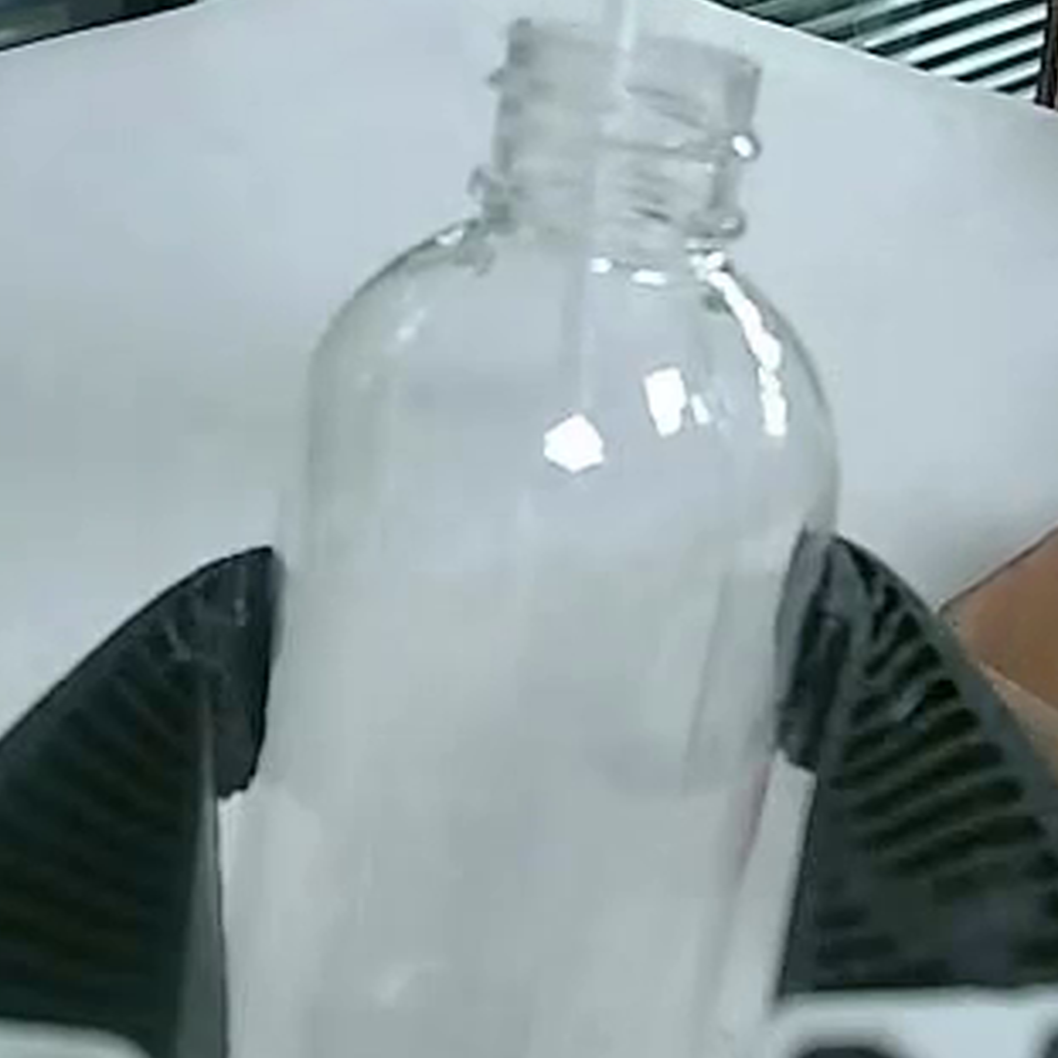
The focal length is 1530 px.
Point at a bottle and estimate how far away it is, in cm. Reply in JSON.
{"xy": [566, 515], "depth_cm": 12.0}
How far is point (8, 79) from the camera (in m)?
0.609
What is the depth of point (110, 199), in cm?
51.1
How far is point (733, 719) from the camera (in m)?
0.127
